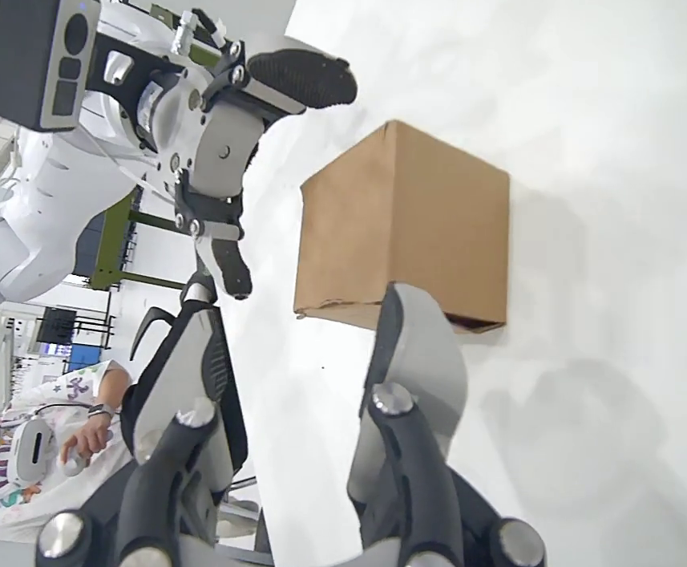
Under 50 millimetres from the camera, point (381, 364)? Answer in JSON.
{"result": false}
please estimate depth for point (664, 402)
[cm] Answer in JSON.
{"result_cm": 13.9}
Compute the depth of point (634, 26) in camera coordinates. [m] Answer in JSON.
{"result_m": 0.170}
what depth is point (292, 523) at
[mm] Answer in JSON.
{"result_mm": 334}
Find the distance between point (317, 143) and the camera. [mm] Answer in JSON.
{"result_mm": 401}
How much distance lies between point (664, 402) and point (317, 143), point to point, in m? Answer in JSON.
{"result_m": 0.353}
